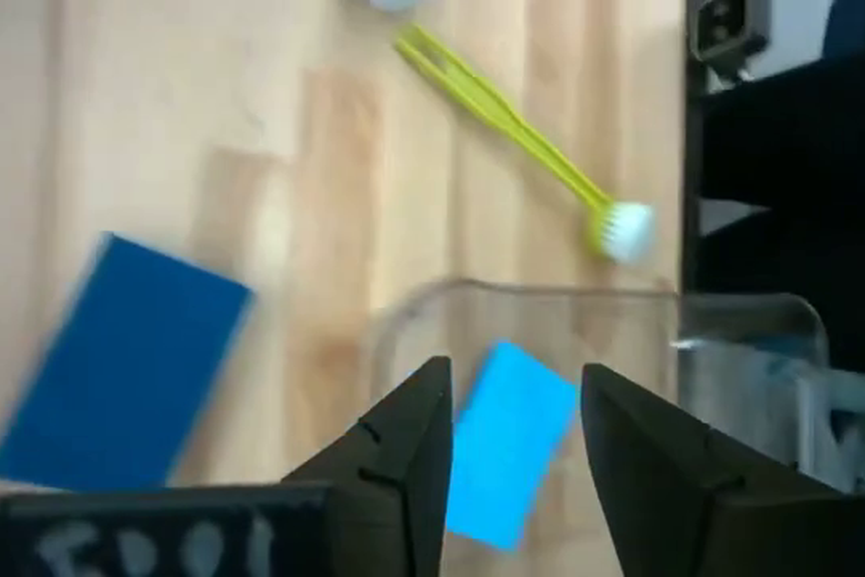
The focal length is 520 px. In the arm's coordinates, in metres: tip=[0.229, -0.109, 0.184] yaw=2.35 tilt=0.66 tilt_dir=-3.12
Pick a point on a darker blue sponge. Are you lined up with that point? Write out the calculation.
Darker blue sponge: at (120, 372)
Spot straight below the gripper: (333, 365)
Gap right in the picture ≈ -0.093 m
Gap up in the picture ≈ -0.002 m
Picture right, in the arm's axes = (cos(yaw), sin(yaw)) = (cos(2.35), sin(2.35)) = (-0.703, 0.711)
Picture up, in the arm's axes = (-sin(yaw), cos(yaw)) = (-0.711, -0.703)
Move = gap right × picture right + gap up × picture up = -0.093 × (-0.703, 0.711) + (-0.002) × (-0.711, -0.703) = (0.067, -0.065) m
Goal = tip + move = (0.229, -0.109) + (0.067, -0.065) = (0.296, -0.174) m
Distance to move = √(0.067² + (-0.065)²) = 0.093 m
Lined up (within 0.02 m)? 0.093 ≥ 0.02, so no
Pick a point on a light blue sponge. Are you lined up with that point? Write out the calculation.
Light blue sponge: at (506, 446)
Spot straight below the gripper: (333, 365)
Gap right in the picture ≈ 0.096 m
Gap up in the picture ≈ -0.047 m
Picture right, in the arm's axes = (cos(yaw), sin(yaw)) = (cos(2.35), sin(2.35)) = (-0.703, 0.711)
Picture up, in the arm's axes = (-sin(yaw), cos(yaw)) = (-0.711, -0.703)
Move = gap right × picture right + gap up × picture up = 0.096 × (-0.703, 0.711) + (-0.047) × (-0.711, -0.703) = (-0.034, 0.101) m
Goal = tip + move = (0.229, -0.109) + (-0.034, 0.101) = (0.195, -0.008) m
Distance to move = √((-0.034)² + 0.101²) = 0.107 m
Lined up (within 0.02 m)? 0.107 ≥ 0.02, so no
